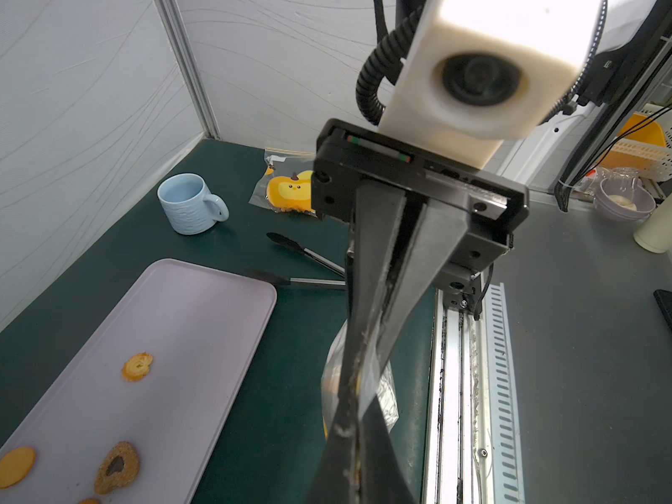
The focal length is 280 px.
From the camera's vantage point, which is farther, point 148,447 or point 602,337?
point 602,337

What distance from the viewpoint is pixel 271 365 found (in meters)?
0.475

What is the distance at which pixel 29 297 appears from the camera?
56.7 cm

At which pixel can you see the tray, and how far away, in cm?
(177, 326), 51.8 cm

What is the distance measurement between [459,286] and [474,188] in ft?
0.168

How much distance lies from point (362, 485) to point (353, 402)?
0.071 feet

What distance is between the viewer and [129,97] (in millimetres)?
659

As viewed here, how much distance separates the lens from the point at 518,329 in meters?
0.496

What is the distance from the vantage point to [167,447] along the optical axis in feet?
1.361

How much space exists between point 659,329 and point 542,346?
23.7cm

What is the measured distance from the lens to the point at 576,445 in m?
0.393

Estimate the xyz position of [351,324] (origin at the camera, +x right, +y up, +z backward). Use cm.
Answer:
(0.6, -2.5, -10.5)

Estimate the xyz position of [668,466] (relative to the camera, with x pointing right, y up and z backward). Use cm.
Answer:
(47.0, -28.4, -37.2)

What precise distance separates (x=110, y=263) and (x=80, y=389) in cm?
23.3

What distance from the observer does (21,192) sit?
1.705 feet

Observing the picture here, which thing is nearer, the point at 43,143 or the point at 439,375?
the point at 439,375

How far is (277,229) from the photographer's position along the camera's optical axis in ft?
2.116
